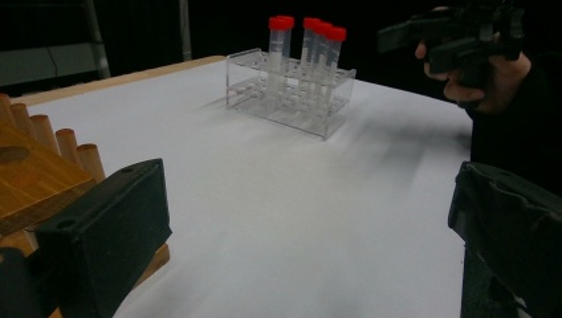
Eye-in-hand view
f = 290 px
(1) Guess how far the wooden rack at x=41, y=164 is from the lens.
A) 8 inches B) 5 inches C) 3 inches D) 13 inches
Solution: B
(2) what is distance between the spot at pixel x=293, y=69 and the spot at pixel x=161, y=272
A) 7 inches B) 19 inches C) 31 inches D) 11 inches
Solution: D
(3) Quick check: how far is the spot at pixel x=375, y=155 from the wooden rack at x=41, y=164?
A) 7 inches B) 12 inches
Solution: B
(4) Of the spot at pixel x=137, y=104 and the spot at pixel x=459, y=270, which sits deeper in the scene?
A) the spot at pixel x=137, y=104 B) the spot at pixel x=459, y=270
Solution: A
